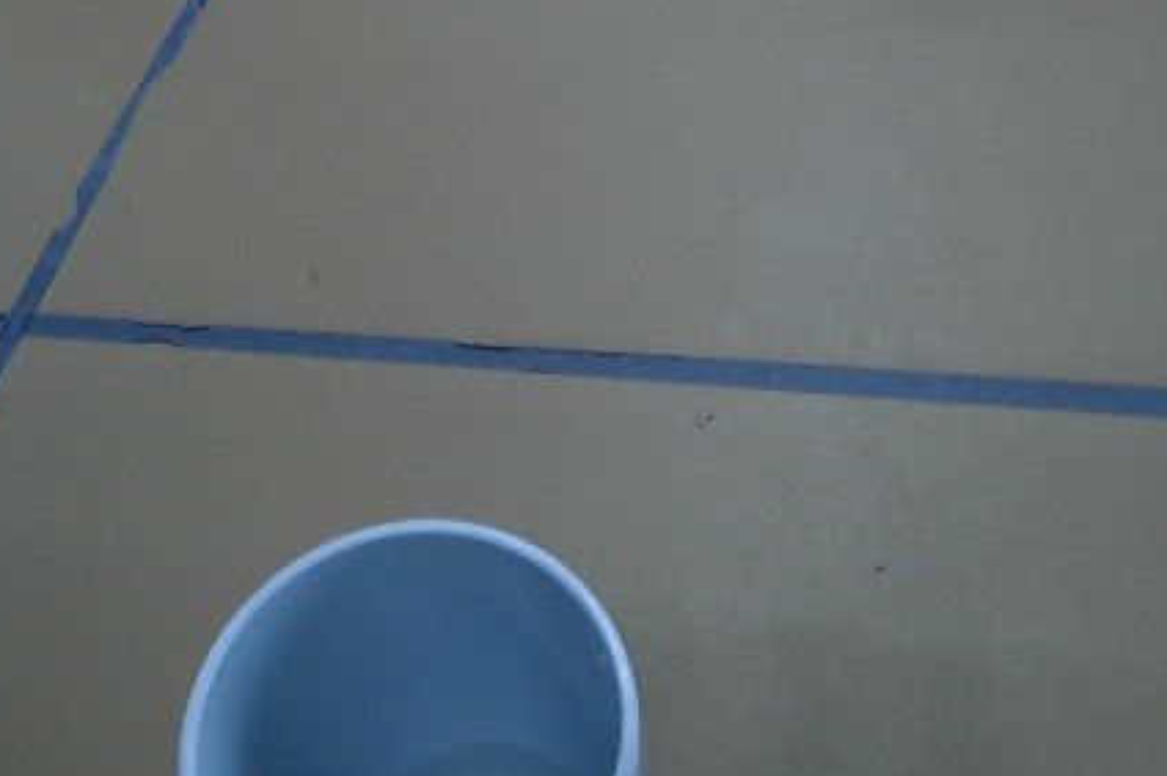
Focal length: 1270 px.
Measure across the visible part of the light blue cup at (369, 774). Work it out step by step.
Actual span: about 7.7 cm
Edge pixels: (180, 774), (639, 774)
Span in the image = 639 - 180 = 459 px
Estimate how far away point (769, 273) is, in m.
0.393
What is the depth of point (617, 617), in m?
0.330
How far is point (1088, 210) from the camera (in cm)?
38.6
